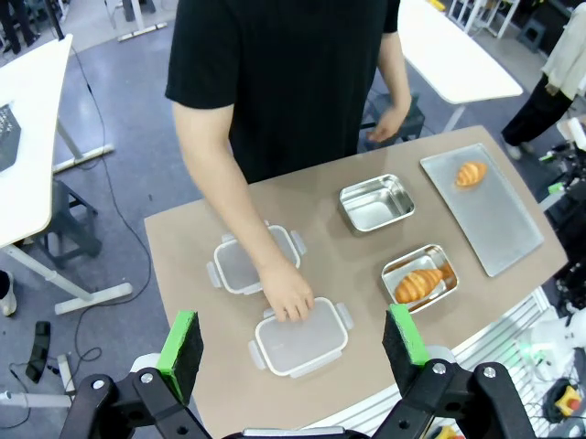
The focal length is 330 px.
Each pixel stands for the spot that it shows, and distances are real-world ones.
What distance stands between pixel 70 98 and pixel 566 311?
4074 mm

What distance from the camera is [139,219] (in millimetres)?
1770

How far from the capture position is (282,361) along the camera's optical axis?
26.64 inches

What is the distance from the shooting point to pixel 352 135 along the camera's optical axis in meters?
0.945

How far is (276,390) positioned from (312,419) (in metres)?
0.103

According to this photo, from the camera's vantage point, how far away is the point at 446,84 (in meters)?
1.177

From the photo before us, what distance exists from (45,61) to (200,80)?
1287 mm

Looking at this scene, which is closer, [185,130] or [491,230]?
[185,130]

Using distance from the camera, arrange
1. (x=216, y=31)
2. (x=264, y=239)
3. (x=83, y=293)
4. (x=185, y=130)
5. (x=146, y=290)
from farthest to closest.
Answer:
1. (x=146, y=290)
2. (x=83, y=293)
3. (x=264, y=239)
4. (x=185, y=130)
5. (x=216, y=31)

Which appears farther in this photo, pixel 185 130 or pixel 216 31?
pixel 185 130

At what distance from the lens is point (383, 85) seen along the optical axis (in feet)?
7.962

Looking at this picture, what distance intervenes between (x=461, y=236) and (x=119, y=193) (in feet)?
6.023

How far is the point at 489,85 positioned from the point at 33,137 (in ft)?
6.180

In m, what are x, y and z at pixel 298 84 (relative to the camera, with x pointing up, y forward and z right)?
(0.291, 0.651, 0.011)

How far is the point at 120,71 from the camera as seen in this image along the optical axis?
7.713 feet

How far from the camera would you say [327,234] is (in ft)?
2.702

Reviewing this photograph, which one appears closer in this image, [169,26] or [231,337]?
[231,337]

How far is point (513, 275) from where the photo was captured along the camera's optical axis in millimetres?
812

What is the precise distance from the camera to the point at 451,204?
896 mm

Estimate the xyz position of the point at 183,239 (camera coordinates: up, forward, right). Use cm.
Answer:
(-3.6, 78.7, -26.8)

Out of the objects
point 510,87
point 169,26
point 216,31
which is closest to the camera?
point 216,31

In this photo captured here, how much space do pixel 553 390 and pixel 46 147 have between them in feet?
6.206

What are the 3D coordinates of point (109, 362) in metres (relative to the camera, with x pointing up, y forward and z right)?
(-0.702, 1.407, -0.931)
